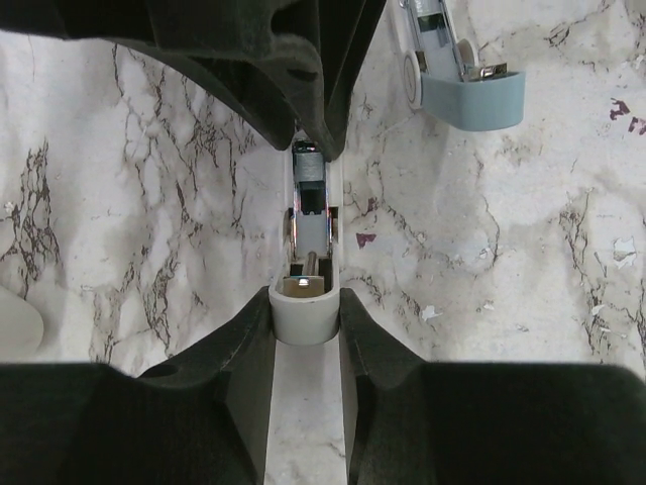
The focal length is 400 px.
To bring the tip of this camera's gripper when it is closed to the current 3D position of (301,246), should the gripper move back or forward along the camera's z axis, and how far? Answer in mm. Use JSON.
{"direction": "forward", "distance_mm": 21}

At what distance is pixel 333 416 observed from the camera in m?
0.183

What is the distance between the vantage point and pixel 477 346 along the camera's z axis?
18.4cm

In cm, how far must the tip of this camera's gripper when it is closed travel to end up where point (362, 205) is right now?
6.2

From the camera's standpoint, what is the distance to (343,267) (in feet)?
0.623

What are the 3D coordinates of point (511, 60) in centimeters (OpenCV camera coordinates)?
(9.1, -9.2, 19.2)

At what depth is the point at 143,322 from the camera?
19.3 cm

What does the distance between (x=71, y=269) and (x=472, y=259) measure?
19.8cm

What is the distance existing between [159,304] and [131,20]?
0.455ft

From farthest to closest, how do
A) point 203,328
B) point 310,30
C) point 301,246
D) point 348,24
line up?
1. point 203,328
2. point 301,246
3. point 348,24
4. point 310,30

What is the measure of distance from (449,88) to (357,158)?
2.54 inches

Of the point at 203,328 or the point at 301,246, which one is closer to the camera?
the point at 301,246

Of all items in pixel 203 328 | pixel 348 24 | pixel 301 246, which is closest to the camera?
pixel 348 24

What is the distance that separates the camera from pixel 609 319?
0.595 feet

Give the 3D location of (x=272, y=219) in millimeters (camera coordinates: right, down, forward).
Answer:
(-26, -13, 193)

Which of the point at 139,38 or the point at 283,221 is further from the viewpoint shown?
the point at 283,221

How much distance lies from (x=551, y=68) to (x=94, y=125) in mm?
231

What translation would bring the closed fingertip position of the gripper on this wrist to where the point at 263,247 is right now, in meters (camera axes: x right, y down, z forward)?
(-0.024, -0.019, 0.043)

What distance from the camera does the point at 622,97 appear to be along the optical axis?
18.8cm

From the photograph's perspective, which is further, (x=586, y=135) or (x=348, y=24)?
(x=586, y=135)

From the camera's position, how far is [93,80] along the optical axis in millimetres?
203

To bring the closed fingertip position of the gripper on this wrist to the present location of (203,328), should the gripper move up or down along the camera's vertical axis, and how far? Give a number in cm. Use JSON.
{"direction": "down", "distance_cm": 2.1}

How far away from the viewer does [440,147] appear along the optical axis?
0.627 ft

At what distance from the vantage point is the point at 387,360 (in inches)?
3.20

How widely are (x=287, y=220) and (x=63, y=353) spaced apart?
0.131 m

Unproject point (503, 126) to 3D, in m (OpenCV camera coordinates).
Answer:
(0.057, -0.039, 0.127)

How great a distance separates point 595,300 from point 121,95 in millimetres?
253
